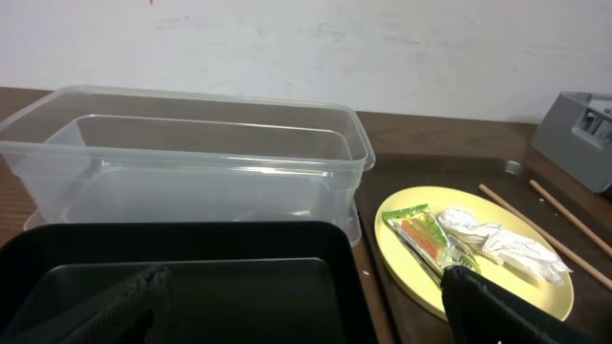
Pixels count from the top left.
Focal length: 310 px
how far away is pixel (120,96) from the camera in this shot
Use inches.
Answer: Around 13.5 in.
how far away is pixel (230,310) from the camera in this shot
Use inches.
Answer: Around 9.7 in.
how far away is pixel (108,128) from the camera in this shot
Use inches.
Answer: Around 14.0 in.
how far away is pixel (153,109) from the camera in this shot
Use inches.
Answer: Around 13.9 in.
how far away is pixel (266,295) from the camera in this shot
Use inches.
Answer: Around 10.2 in.
